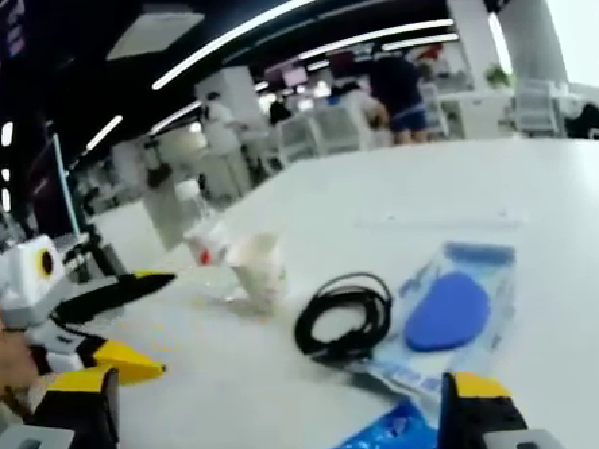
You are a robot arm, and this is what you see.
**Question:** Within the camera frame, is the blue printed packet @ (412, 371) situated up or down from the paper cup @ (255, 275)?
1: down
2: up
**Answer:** 1

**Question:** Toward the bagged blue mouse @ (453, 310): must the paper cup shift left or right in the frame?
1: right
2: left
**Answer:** 1

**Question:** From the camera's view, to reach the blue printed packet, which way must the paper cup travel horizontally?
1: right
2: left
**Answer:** 1

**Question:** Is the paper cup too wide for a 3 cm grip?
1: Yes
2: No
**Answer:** 1

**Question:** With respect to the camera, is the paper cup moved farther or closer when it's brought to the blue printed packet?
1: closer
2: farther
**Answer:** 1

